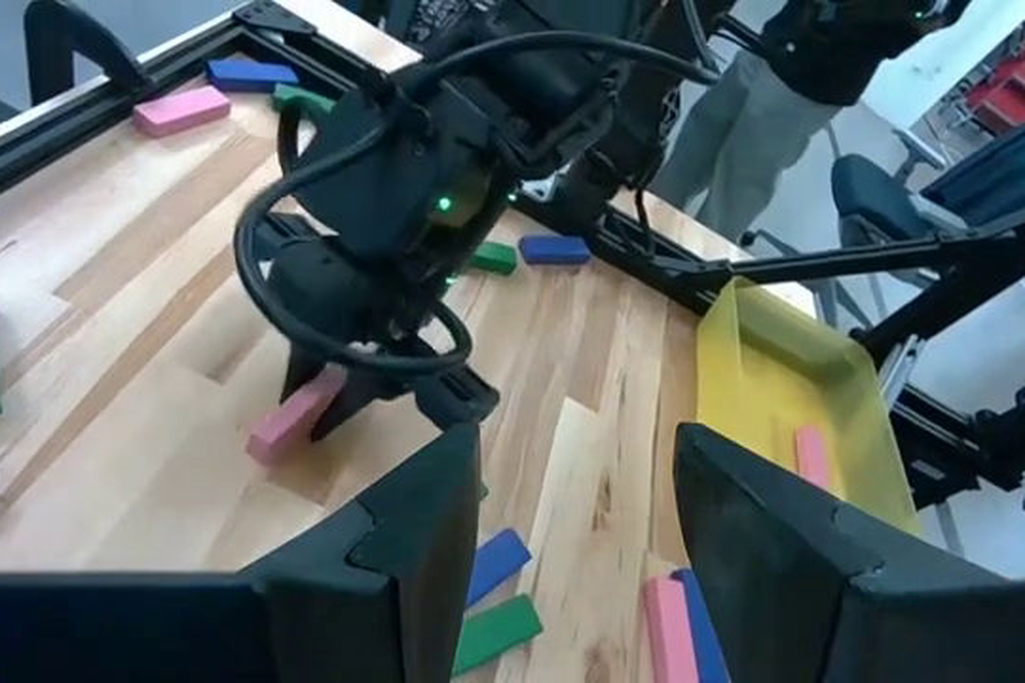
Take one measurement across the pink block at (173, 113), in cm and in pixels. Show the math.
Physical span ≈ 7.5 cm
Opposite edges: (135, 124), (226, 98)
Span in the image = √((226 − 135)² + (124 − 98)²) = 95 px
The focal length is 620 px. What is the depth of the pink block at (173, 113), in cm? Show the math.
Depth = focal length × physical span ÷ span in the image = 620 × 7.5 ÷ 95 = 48.9 cm
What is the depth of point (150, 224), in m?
0.428
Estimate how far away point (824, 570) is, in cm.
6.3
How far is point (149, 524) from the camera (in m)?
0.320
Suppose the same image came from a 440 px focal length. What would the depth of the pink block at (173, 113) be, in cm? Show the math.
Depth = focal length × physical span ÷ span in the image = 440 × 7.5 ÷ 95 = 34.7 cm
